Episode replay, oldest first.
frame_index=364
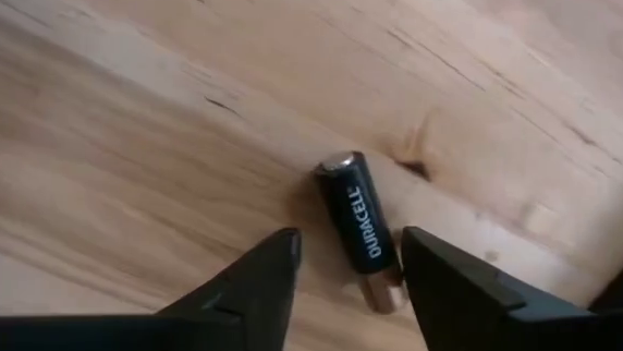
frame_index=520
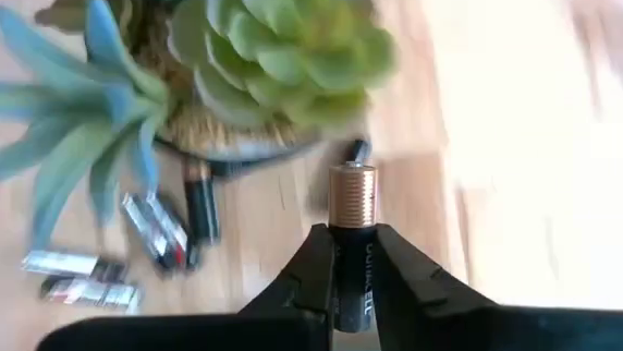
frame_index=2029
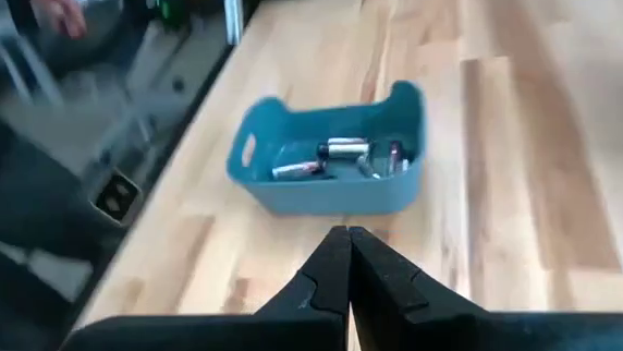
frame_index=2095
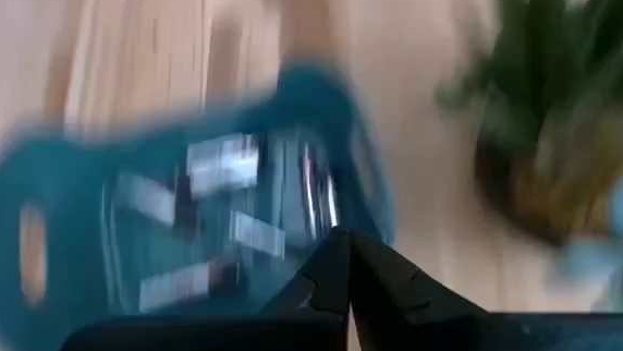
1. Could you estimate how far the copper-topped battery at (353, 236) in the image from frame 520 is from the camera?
roughly 94 millimetres
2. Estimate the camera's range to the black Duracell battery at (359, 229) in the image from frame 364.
roughly 95 millimetres
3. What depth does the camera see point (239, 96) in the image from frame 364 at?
roughly 88 millimetres
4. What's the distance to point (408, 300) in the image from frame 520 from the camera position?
roughly 67 millimetres
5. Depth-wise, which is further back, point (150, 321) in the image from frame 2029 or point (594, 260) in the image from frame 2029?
point (594, 260) in the image from frame 2029
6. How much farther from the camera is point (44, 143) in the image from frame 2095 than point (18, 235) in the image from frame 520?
47 millimetres
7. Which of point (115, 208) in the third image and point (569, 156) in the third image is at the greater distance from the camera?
point (115, 208) in the third image
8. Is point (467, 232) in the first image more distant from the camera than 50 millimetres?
yes
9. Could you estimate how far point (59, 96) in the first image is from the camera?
roughly 82 millimetres
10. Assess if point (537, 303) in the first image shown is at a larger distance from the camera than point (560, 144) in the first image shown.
no
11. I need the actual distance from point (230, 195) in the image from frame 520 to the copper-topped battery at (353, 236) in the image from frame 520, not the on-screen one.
roughly 102 millimetres
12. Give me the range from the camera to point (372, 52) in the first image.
roughly 88 millimetres
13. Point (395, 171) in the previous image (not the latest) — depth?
roughly 307 millimetres
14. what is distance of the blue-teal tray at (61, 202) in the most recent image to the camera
roughly 206 millimetres
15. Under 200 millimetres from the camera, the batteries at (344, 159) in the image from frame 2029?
no
